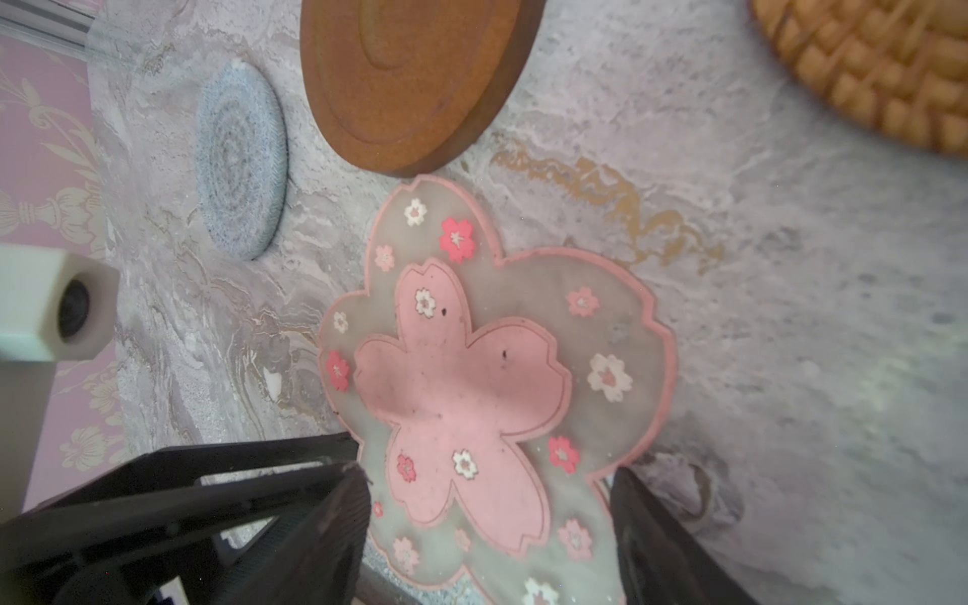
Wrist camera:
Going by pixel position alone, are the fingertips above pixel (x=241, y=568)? yes
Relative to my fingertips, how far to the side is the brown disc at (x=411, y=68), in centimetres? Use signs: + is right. -2.4
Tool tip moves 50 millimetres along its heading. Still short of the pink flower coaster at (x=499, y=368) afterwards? no
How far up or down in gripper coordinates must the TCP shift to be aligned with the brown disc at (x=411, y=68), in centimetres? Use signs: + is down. -10.0
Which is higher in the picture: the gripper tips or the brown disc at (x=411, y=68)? the brown disc at (x=411, y=68)
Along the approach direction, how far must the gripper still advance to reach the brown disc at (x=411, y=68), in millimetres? 75
